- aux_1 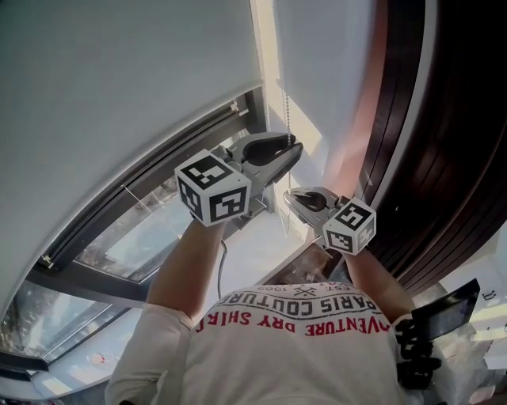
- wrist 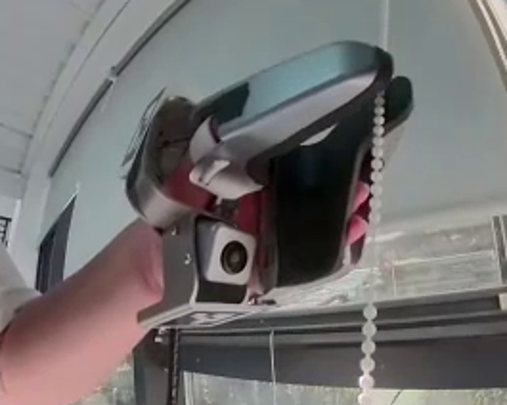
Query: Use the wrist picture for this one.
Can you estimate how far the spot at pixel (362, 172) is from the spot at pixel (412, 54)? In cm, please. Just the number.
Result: 36
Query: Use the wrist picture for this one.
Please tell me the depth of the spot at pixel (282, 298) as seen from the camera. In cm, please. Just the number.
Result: 19
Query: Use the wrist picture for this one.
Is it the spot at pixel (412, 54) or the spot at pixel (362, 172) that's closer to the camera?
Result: spot at pixel (362, 172)
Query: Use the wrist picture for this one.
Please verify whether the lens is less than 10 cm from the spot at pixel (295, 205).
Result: No.
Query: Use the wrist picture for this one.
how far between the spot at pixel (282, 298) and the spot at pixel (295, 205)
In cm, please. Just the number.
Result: 6
